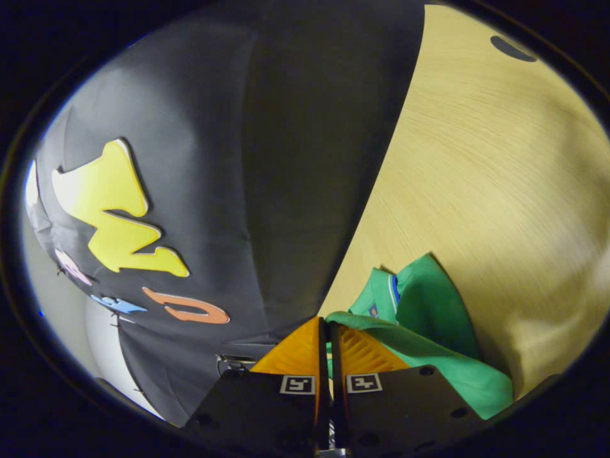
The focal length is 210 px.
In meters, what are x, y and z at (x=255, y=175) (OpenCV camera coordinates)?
(-0.068, -0.083, 0.267)

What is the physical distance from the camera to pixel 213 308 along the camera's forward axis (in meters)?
0.567

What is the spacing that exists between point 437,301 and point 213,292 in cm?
50.3

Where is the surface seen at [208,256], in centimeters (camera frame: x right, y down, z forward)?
(-19.6, 6.0, 37.7)

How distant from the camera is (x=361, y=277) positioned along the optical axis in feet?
1.086

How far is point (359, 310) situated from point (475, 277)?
0.239 metres

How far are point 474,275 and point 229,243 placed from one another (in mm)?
363

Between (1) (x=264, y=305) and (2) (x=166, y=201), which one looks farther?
(1) (x=264, y=305)

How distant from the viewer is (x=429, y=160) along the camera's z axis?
6.57 inches

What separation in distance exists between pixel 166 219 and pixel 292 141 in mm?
257

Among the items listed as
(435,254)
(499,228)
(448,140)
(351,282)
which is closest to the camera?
(499,228)

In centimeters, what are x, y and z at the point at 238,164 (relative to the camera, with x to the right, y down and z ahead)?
(-9.0, -9.7, 25.1)

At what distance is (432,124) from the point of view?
151mm

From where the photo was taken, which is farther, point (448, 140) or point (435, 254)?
point (435, 254)

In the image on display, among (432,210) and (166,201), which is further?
(166,201)

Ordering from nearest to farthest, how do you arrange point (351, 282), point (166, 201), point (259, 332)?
1. point (166, 201)
2. point (351, 282)
3. point (259, 332)

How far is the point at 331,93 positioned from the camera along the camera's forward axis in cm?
19.4

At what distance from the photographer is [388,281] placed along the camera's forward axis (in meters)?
0.228

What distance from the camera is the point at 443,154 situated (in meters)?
0.146

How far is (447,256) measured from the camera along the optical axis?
0.149 metres

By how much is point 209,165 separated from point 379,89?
250 millimetres

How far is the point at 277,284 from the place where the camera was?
1.556ft

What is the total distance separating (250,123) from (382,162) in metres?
0.194
